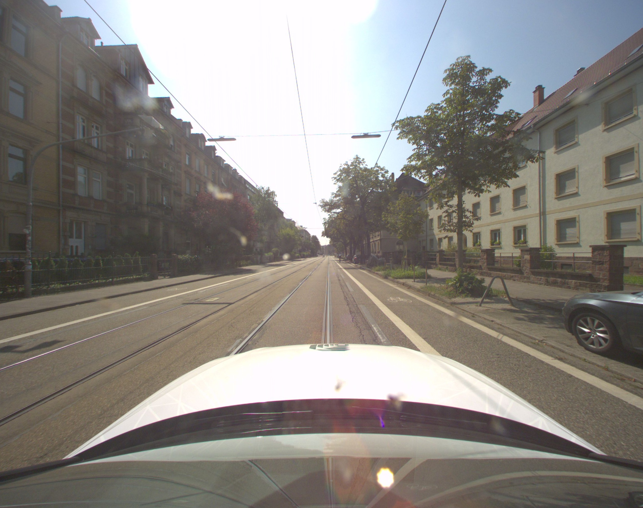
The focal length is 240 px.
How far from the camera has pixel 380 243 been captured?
4211 cm

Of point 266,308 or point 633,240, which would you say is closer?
point 266,308

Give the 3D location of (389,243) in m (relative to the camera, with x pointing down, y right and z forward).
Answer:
(-1.49, 10.54, 40.20)

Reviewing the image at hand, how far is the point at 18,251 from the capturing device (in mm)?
13054

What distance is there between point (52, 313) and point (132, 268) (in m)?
8.45

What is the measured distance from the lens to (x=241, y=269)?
25287 mm

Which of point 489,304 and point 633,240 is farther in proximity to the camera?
point 633,240

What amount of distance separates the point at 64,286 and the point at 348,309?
1206cm

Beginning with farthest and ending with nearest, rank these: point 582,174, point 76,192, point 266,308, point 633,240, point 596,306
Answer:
point 76,192 > point 582,174 > point 633,240 > point 266,308 > point 596,306

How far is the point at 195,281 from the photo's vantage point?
1529cm

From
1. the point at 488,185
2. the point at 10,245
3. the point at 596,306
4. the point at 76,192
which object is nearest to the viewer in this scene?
the point at 596,306

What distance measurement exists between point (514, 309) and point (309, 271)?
17218 millimetres

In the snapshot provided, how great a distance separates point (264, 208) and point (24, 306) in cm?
3693

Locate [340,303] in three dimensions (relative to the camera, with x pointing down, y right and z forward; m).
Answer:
(1.58, 0.46, 7.58)

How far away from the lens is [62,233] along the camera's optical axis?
1544cm

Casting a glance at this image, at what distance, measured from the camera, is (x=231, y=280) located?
14.7 metres

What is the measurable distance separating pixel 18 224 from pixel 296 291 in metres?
16.4

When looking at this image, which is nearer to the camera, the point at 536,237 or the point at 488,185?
the point at 488,185

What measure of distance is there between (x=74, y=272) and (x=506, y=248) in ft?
92.7

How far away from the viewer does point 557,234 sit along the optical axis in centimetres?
1573

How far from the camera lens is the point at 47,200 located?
1453 centimetres

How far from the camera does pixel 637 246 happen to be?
11.6 metres

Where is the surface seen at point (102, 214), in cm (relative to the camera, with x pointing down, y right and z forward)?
(-278, -1678, 1804)
